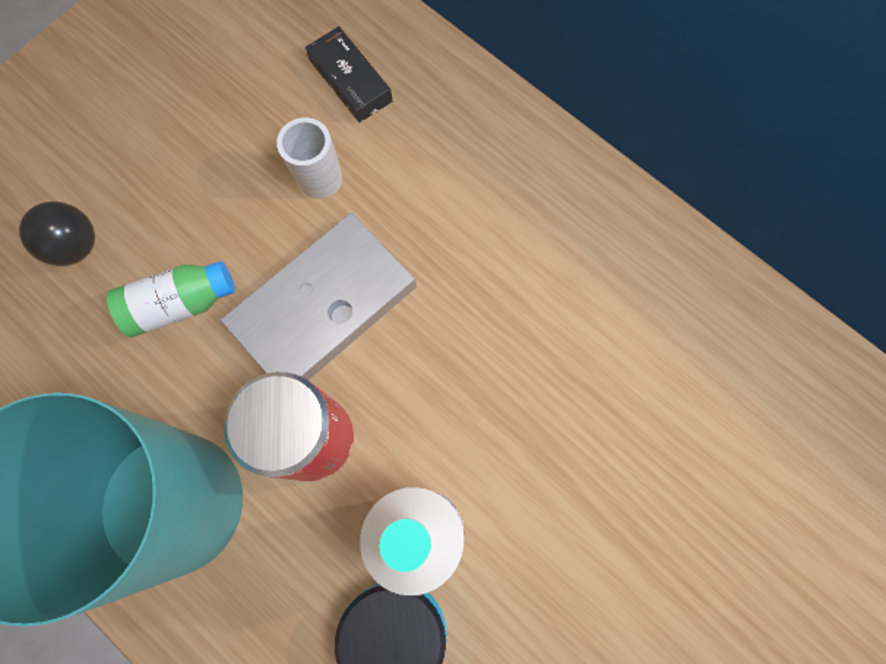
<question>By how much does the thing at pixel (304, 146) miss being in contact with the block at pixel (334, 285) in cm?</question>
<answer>~3.5 centimeters</answer>
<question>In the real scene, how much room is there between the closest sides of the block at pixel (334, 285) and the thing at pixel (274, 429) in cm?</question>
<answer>~0.5 centimeters</answer>
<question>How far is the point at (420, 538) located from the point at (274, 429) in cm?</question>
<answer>~13.7 centimeters</answer>
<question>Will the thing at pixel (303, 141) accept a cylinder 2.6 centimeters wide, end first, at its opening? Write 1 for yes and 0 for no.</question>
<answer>1</answer>
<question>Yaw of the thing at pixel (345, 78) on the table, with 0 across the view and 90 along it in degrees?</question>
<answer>~54 deg</answer>
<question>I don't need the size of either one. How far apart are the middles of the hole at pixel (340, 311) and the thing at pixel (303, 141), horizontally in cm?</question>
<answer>~14.3 centimeters</answer>
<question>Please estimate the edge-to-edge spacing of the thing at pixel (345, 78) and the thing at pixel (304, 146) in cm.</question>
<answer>~4.7 centimeters</answer>
